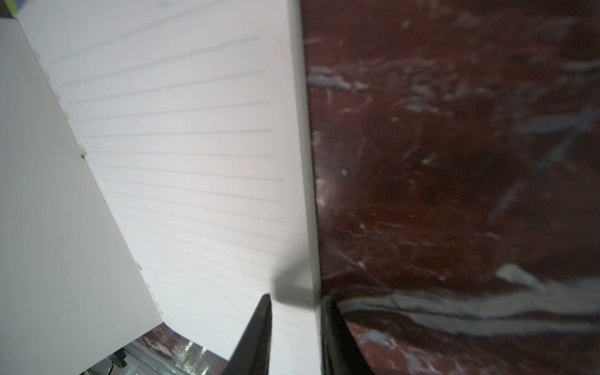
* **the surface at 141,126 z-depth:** 9.5 centimeters
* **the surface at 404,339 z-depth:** 8.5 centimeters
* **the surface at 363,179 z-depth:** 6.7 centimeters
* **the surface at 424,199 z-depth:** 6.2 centimeters
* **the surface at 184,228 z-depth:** 11.5 centimeters
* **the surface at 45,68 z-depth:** 11.3 centimeters
